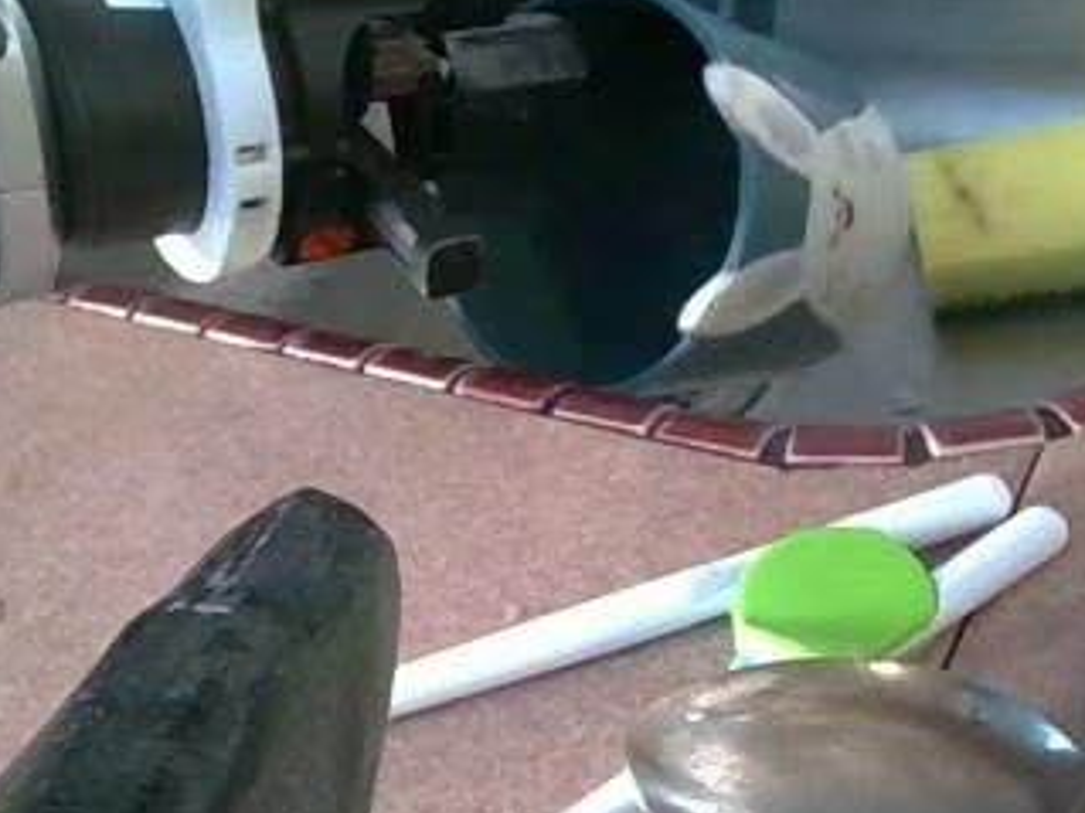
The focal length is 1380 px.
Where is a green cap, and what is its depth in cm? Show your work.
Position in the image: (835, 593)
Opposite edges: (731, 601), (935, 586)
Size in the image = √((935 - 731)² + (601 - 586)²) = 205 px
Physical size ≈ 2.6 cm
Distance = focal length · physical size / size in the image = 1380 · 2.6 / 205 = 17.5 cm
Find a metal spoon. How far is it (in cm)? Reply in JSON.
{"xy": [858, 794], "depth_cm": 15.4}
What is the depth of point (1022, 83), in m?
0.50
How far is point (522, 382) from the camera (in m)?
0.23
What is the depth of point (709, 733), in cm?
16.2
